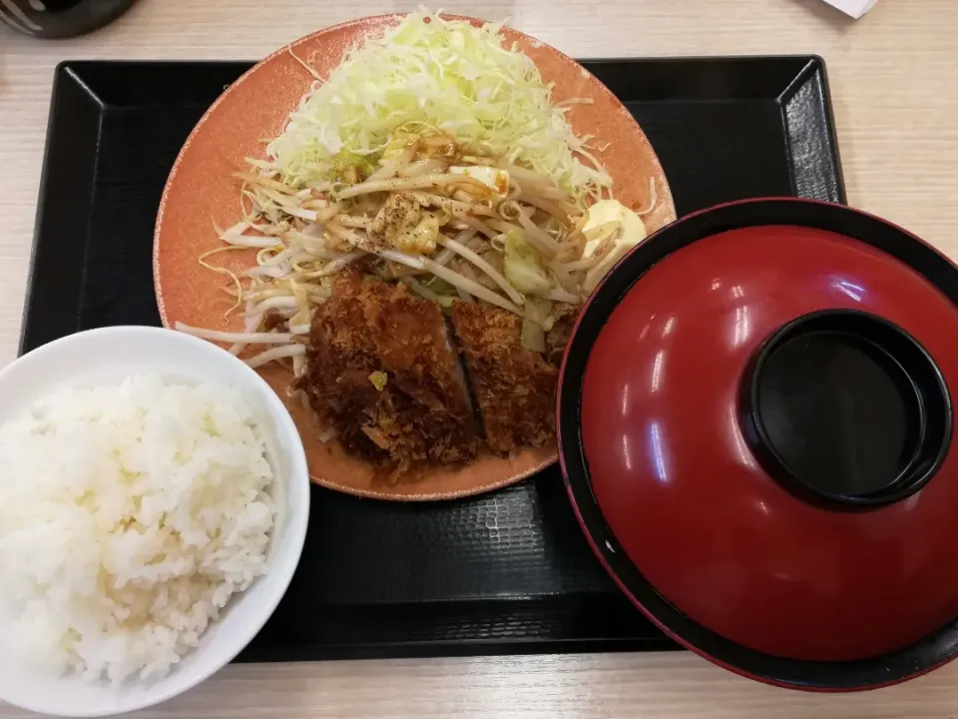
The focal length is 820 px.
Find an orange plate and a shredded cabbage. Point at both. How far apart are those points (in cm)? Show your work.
Orange plate: at (221, 206), depth: about 41.0 cm
Shredded cabbage: at (433, 101), depth: about 40.6 cm
Difference across the image: about 11.8 cm
Depth difference = 41.0 - 40.6 = 0.4 cm
Straight-line distance = sqrt(difference across the image^2 + depth difference^2) = sqrt(11.8^2 + 0.4^2) = 11.8 cm
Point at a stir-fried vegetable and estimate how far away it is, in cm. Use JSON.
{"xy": [423, 190], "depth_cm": 38.9}
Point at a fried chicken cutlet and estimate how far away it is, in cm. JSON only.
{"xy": [389, 377], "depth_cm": 36.7}
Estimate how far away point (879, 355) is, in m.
0.26
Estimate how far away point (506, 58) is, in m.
0.41
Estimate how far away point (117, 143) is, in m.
0.44
